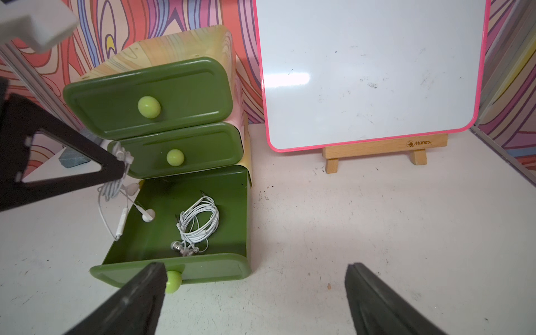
If this photo were printed and then turned round through a full circle, which side would the bare wood stand near (377, 147) be on, right or left?
Answer:
Right.
To tow the bare wood stand near (377, 147) toward the nearer side edge of the picture, do you pull it right?
Answer:
Yes.
